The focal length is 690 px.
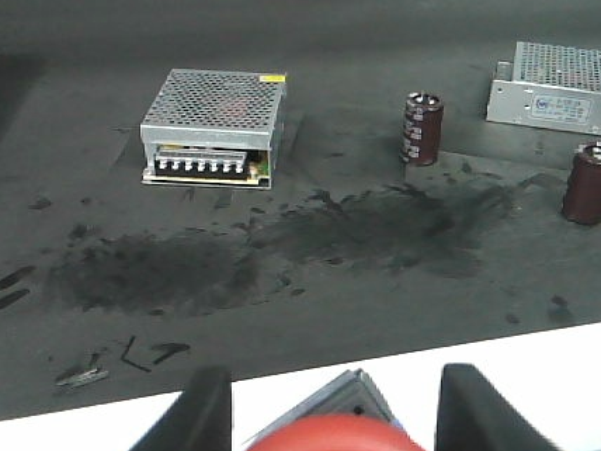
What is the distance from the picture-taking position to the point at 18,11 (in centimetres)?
83.6

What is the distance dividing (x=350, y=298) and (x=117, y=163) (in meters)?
0.238

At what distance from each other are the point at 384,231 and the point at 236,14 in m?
0.461

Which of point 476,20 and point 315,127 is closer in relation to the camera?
point 315,127

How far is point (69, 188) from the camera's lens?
52.4cm

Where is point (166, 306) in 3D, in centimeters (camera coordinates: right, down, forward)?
(-8.0, 4.9, 41.6)

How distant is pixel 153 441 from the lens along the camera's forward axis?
93mm

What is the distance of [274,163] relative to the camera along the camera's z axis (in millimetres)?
542

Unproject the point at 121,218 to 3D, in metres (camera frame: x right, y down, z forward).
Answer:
(-0.125, -0.005, 0.493)

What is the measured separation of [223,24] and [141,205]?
0.375m

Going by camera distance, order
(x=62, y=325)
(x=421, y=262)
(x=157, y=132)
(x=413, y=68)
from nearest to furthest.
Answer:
1. (x=62, y=325)
2. (x=421, y=262)
3. (x=157, y=132)
4. (x=413, y=68)

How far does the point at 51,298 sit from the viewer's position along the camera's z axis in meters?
0.424

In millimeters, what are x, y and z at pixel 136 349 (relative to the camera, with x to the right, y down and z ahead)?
(-90, 69, 389)

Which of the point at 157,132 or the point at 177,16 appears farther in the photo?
the point at 177,16

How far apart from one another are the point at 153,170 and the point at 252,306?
0.541ft

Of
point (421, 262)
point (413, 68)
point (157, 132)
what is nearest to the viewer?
point (421, 262)

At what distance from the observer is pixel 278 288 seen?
0.429m

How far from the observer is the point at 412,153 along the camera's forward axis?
0.547m

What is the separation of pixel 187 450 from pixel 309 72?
643mm

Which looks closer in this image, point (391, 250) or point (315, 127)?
point (391, 250)

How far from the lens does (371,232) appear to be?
18.76 inches

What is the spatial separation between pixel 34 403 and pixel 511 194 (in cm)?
35.1

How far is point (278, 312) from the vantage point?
0.412 metres
